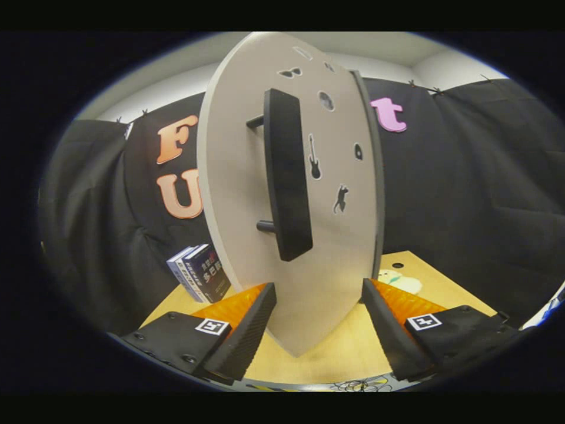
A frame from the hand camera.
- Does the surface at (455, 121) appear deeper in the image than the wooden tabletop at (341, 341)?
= yep
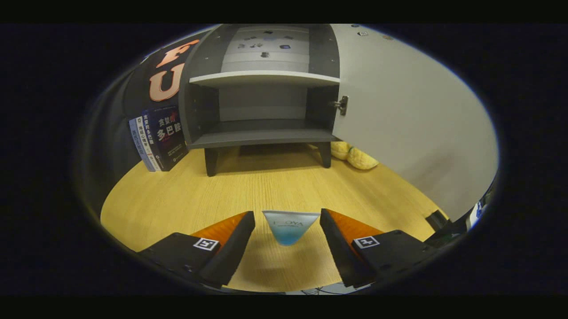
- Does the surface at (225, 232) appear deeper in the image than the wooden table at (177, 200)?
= nope
